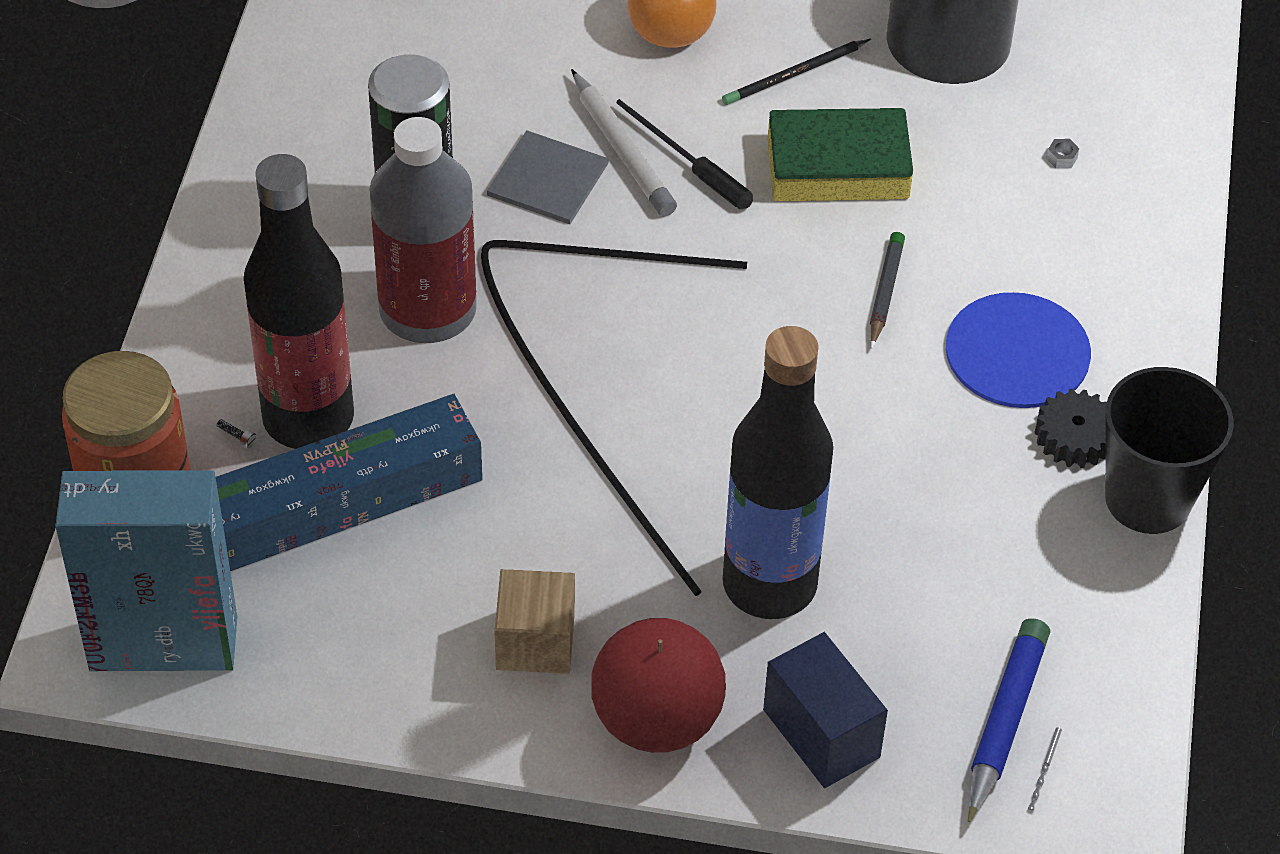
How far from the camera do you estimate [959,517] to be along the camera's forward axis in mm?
1896

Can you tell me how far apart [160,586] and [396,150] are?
0.322 metres

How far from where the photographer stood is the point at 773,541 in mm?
1780

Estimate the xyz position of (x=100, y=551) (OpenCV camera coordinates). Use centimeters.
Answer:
(-31.1, 7.2, 171.2)

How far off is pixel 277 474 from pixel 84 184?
1.267 m

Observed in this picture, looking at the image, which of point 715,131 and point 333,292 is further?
point 715,131

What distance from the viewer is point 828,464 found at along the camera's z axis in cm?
174.6

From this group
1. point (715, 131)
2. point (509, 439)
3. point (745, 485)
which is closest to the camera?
point (745, 485)

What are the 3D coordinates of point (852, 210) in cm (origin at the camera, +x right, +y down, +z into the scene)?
(14.7, -15.0, 205.6)

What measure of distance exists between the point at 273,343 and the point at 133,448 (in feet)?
0.356

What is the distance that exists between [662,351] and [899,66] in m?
0.319

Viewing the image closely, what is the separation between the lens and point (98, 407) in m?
1.805

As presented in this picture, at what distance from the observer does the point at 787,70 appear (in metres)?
2.128

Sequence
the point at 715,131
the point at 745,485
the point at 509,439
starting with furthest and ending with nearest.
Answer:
the point at 715,131, the point at 509,439, the point at 745,485

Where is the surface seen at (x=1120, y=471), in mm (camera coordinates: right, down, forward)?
(299, 28, 1849)

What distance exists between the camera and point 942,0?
2.071 m

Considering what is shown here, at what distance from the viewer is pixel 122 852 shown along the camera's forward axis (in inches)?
101.03

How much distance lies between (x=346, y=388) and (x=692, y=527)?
9.40 inches

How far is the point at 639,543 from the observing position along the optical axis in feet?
6.163

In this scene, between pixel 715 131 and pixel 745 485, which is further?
pixel 715 131

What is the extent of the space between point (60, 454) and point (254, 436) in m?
0.963

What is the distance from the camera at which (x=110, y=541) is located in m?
1.705
